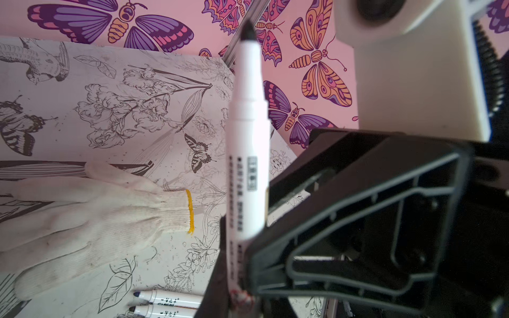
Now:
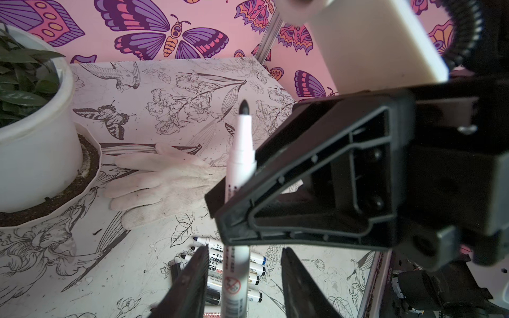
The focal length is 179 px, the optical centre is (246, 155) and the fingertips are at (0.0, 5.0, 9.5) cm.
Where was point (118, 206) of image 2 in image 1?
[11, 265]
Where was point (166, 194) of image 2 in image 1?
[97, 235]
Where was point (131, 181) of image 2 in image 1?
[38, 220]
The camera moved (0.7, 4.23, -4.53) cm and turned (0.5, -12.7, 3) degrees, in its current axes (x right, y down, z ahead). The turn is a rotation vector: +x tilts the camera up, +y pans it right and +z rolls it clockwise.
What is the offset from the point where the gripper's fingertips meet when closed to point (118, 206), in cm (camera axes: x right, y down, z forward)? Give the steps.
Same point in image 1: (11, 265)
Lens distortion: small
Without the rotation = (11, 265) rotated by (-0.5, 12.7, -3) degrees = (99, 253)
Shift in y = 253 - 206 = 47 px
Pixels from centre = 253 - 155 = 98 px
Depth = (focal length * move down - pixels from centre * move ahead) / shift = (179 * 4.23 - 98 * (-4.53)) / 47 = (757.17 - (-443.94)) / 47 = 1201.11 / 47 = 25.6 cm
Right of the camera ~ -18.2 cm
Down from the camera ~ 6.8 cm
Offset = (right, down, depth) - fingertips = (-18.2, 6.8, 25.6) - (0.0, 5.0, 9.5) = (-18.2, 1.8, 16.1) cm
Would the fingertips close on that exact spot? no
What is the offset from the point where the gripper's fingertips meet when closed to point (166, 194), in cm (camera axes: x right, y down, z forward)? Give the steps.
Same point in image 1: (97, 235)
Lens distortion: small
Without the rotation = (97, 235) rotated by (-0.5, 12.7, -3) degrees = (158, 232)
Shift in y = 232 - 194 = 38 px
Pixels from centre = 232 - 155 = 77 px
Depth = (focal length * move down - pixels from centre * move ahead) / shift = (179 * 4.23 - 77 * (-4.53)) / 38 = (757.17 - (-348.81)) / 38 = 1105.98 / 38 = 29.1 cm
Right of the camera ~ -12.9 cm
Down from the camera ~ 5.9 cm
Offset = (right, down, depth) - fingertips = (-12.9, 5.9, 29.1) - (0.0, 5.0, 9.5) = (-12.9, 0.9, 19.6) cm
Would the fingertips close on that exact spot? no
